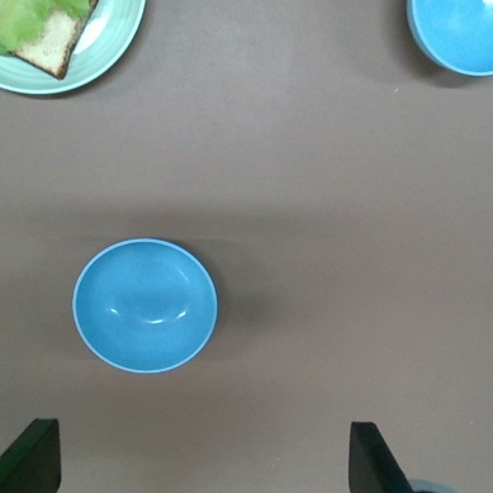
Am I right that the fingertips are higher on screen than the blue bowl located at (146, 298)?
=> No.
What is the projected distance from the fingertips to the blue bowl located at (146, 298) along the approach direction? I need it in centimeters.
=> I'd say 33.9cm.
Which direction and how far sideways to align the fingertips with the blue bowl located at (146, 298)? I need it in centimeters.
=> I'd say 8.5cm to the left.
